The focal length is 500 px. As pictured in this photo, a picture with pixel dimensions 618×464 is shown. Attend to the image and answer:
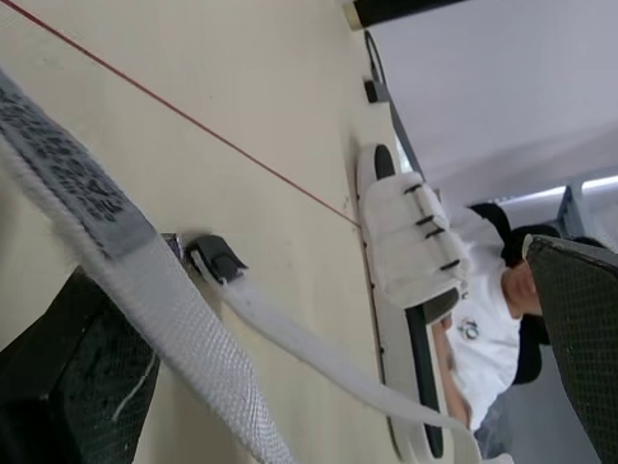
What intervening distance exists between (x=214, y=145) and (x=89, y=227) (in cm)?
14.7

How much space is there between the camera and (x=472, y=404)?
1093 mm

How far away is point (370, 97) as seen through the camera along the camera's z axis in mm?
611

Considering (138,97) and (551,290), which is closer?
(551,290)

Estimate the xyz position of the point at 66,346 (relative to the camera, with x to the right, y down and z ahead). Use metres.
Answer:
(-0.030, 0.014, 0.061)

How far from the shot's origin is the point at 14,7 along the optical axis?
12.4cm

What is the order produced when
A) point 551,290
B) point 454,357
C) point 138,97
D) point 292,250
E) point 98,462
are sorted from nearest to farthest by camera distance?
point 98,462 → point 551,290 → point 138,97 → point 292,250 → point 454,357

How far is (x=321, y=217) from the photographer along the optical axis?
32.9 centimetres

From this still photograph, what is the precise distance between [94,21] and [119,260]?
11.9 centimetres

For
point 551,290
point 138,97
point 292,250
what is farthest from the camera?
point 292,250

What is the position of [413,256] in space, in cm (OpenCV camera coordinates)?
(8.1, 1.9, 39.2)

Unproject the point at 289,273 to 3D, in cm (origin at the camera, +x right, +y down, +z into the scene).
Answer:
(-1.0, 2.1, 25.3)

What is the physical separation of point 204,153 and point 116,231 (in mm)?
134

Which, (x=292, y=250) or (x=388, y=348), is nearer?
(x=292, y=250)

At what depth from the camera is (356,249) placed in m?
0.390

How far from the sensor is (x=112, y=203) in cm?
7.3

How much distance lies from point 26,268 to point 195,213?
0.078 meters

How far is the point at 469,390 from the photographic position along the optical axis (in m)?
1.095

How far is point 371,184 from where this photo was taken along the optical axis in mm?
423

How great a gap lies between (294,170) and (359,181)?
0.459 feet

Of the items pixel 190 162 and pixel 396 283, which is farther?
pixel 396 283

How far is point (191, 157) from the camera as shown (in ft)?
0.618

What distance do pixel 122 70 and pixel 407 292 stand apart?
279mm
